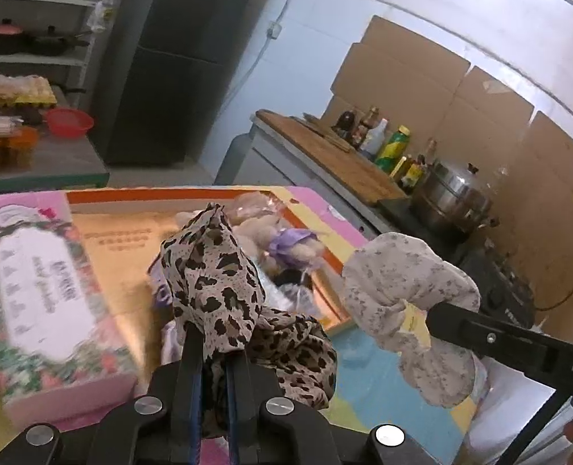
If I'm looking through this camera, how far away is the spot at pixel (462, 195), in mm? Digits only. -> 998
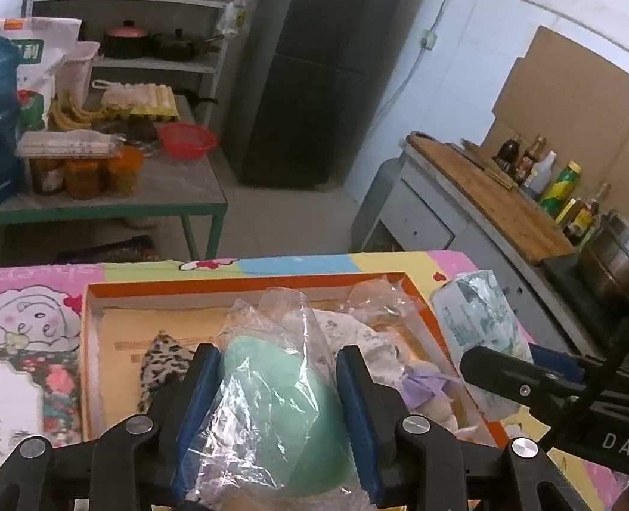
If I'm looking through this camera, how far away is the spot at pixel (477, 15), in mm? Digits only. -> 1367
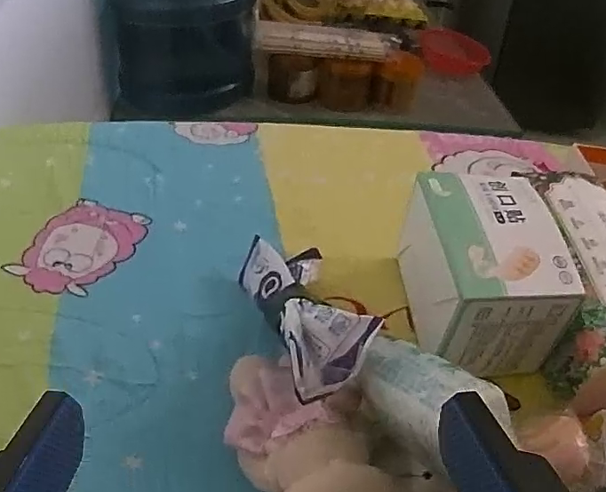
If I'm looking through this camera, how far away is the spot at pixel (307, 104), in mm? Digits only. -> 1029
